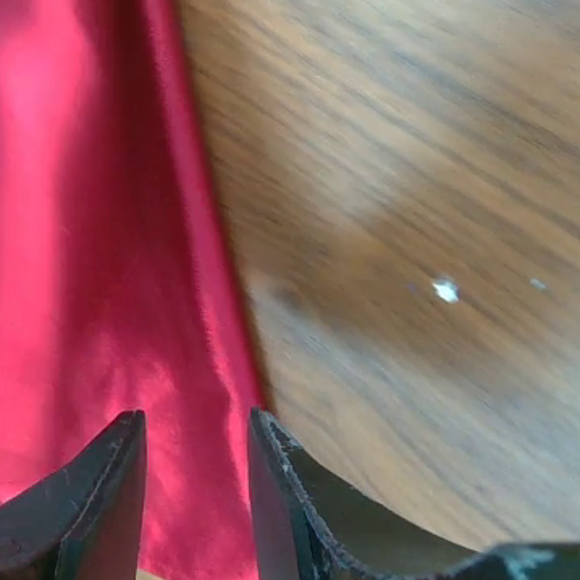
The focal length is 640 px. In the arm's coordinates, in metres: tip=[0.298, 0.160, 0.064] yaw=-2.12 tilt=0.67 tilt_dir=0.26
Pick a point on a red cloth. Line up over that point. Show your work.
Red cloth: at (5, 275)
Where the gripper would land: (285, 339)
Offset right in the image ≈ -0.104 m
Offset up in the image ≈ 0.005 m
Image right, in the arm's axes = (cos(yaw), sin(yaw)) = (cos(-2.12), sin(-2.12)) = (-0.522, -0.853)
Image up, in the arm's axes = (-sin(yaw), cos(yaw)) = (0.853, -0.522)
Move = offset right × image right + offset up × image up = -0.104 × (-0.522, -0.853) + 0.005 × (0.853, -0.522) = (0.059, 0.086) m
Goal = tip + move = (0.298, 0.160) + (0.059, 0.086) = (0.357, 0.246) m
Distance to move = √(0.059² + 0.086²) = 0.104 m
Lined up before moving (within 0.02 m)? 0.104 ≥ 0.02, so no
